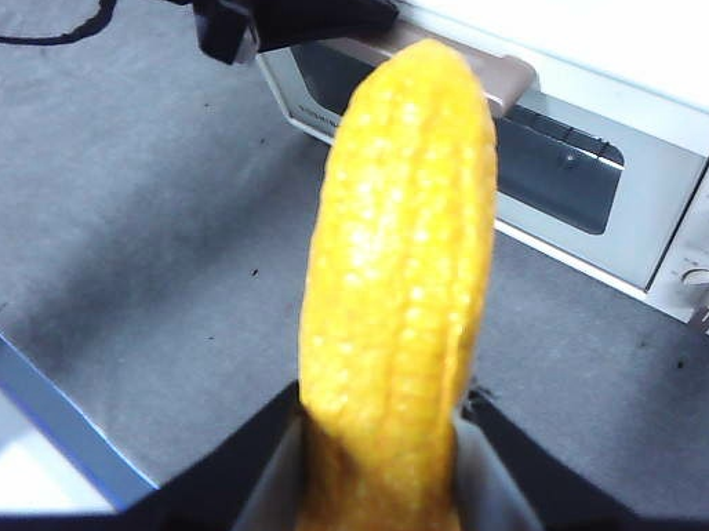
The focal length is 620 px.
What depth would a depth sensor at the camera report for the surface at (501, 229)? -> I'd estimate 42.1 centimeters.
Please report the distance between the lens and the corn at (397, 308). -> Maybe 10.5 centimeters.
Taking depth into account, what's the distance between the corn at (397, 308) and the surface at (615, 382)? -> approx 33.1 centimeters
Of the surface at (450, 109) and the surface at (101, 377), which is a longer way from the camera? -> The surface at (101, 377) is deeper.
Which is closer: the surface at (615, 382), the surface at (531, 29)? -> Should be the surface at (531, 29).
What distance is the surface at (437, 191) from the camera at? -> About 10.4 centimeters.
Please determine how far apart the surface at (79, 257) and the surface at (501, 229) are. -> 33.7 centimeters or so.
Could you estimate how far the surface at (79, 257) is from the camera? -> It's about 51.7 centimeters away.
